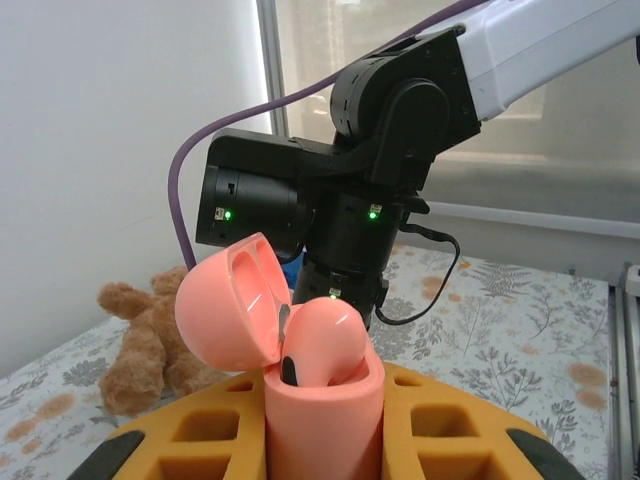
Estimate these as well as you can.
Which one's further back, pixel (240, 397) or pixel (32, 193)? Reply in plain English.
Farther: pixel (32, 193)
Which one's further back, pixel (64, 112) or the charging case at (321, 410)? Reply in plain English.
Farther: pixel (64, 112)
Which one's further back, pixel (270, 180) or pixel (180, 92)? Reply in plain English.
Farther: pixel (180, 92)
